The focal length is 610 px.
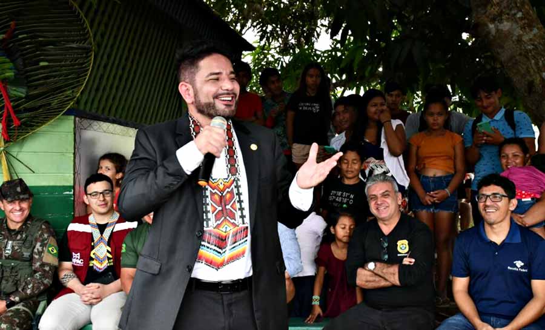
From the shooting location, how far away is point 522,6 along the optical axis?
4.57 meters

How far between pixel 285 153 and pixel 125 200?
460 cm

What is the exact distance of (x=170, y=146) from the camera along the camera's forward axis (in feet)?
7.79

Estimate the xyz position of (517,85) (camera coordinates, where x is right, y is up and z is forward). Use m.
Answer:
(1.86, 0.60, 4.68)

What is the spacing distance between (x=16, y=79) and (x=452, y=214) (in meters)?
3.92

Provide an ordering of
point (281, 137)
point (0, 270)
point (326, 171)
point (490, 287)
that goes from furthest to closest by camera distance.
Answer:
1. point (281, 137)
2. point (0, 270)
3. point (490, 287)
4. point (326, 171)

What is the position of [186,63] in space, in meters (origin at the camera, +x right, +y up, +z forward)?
(-0.34, 0.40, 2.44)

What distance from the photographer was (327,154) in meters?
6.34

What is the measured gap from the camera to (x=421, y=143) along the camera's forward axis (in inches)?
229

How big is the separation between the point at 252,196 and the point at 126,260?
2626 millimetres

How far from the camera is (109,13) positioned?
570 cm

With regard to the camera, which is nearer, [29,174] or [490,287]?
[490,287]

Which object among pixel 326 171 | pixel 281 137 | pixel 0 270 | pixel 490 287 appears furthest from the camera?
pixel 281 137

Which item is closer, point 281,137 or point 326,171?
point 326,171

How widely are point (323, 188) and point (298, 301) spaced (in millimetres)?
1133

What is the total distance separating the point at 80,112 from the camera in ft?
17.3

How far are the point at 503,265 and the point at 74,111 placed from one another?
3.58 metres

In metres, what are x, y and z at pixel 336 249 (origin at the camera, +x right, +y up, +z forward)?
(0.52, -0.70, 5.04)

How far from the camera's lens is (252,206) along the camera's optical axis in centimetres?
233

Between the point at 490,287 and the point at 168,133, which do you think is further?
the point at 490,287

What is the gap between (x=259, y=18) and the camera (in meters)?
9.56

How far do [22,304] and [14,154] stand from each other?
4.12 ft

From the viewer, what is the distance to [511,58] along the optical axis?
464 centimetres
